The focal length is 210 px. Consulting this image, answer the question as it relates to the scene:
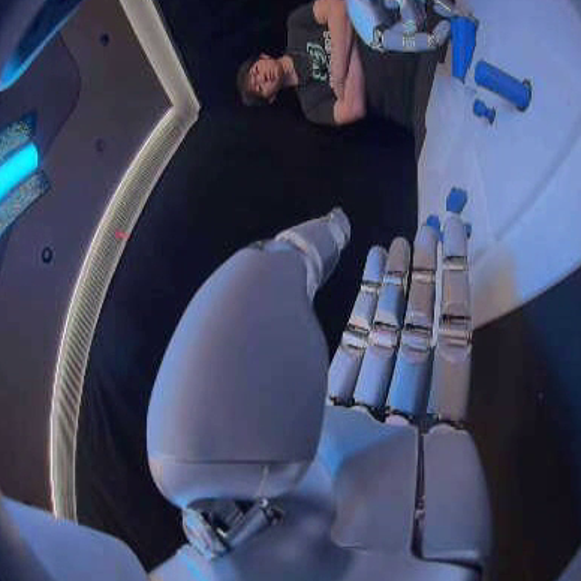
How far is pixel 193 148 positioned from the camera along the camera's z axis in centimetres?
130.2

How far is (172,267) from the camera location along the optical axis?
1.101 meters

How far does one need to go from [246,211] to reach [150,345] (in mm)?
859

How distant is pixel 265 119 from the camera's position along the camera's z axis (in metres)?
1.157

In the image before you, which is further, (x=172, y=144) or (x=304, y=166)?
(x=172, y=144)

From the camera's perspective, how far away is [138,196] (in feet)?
4.218

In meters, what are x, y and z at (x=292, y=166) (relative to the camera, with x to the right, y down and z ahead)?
(0.005, -0.533, 1.012)

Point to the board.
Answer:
[562, 180]

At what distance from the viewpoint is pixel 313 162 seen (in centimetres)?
98.4

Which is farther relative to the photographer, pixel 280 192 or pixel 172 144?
pixel 172 144

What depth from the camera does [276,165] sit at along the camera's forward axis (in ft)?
3.423

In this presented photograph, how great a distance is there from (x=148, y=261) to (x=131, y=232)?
39.5 cm

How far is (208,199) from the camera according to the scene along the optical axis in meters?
1.126

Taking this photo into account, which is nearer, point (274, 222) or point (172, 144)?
point (274, 222)

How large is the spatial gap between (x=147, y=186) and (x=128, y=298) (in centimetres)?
71.6

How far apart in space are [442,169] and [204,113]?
6.096 feet

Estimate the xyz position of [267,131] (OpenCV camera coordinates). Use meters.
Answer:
(-0.161, -0.805, 1.126)

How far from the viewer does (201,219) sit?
1108 millimetres
